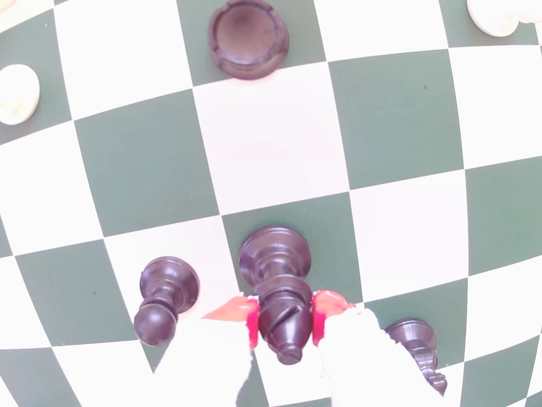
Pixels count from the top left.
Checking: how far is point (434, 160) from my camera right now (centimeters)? 12.8
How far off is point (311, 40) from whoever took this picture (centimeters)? 11.8
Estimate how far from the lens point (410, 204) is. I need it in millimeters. 132
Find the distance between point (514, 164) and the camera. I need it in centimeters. 12.9
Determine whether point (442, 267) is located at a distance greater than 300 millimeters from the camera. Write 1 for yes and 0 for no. 0
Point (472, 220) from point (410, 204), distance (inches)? 0.9
